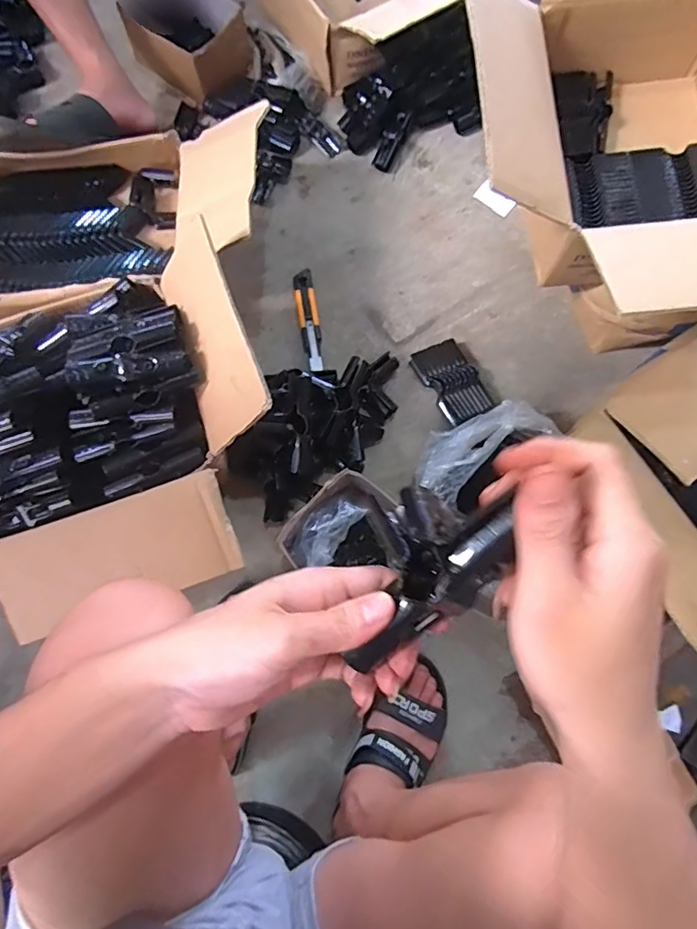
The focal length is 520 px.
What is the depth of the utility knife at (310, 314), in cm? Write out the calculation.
Edge pixels: (300, 271), (317, 373)
Actual span parallel to the image plane ≈ 16.7 cm
Span in the image = √((317 − 300)² + (373 − 271)²) = 103 px
Distance = focal length × actual span / span in the image = 520 × 16.7 / 103 = 84.3 cm
